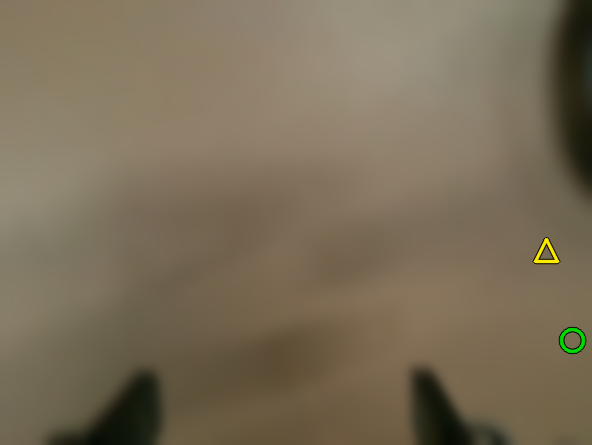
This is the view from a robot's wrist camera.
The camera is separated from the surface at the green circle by 25 centimeters.
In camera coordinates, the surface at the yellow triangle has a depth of 23 centimeters.
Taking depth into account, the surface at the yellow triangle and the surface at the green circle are 6 centimeters apart.
